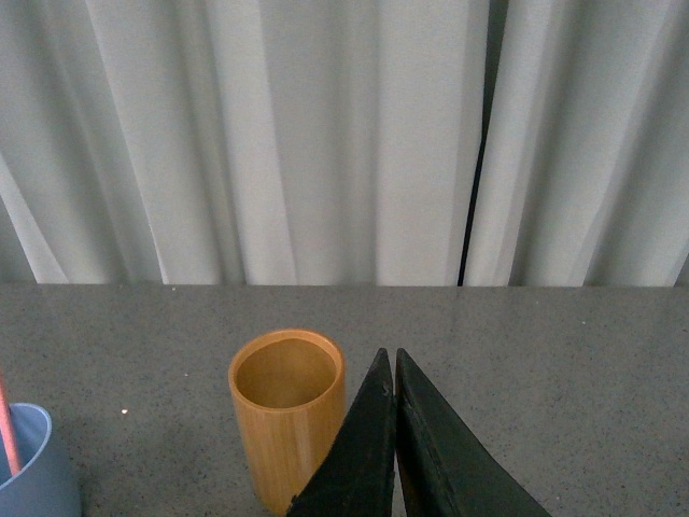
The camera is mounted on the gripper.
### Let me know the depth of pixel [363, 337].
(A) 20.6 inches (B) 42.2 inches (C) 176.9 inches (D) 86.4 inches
A

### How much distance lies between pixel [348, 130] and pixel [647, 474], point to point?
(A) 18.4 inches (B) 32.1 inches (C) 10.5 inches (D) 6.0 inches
A

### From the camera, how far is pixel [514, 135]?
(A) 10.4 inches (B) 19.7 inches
B

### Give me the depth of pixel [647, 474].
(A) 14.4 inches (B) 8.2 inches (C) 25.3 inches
A

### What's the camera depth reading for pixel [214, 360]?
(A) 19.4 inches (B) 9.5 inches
A

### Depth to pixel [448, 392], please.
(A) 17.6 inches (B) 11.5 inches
A

